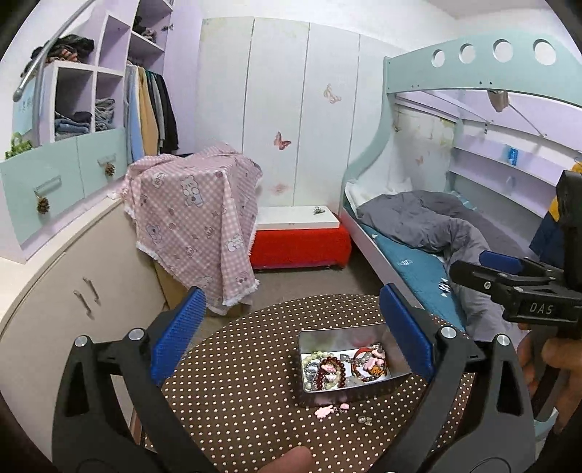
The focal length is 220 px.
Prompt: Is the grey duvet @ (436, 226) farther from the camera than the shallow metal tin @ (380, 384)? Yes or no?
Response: yes

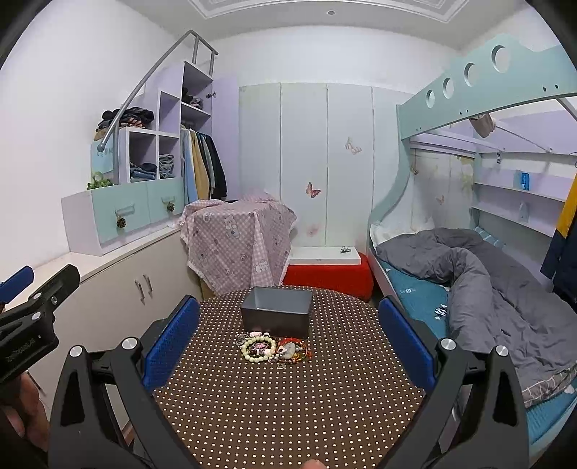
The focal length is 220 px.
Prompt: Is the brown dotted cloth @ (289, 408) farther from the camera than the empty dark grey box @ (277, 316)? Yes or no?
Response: no

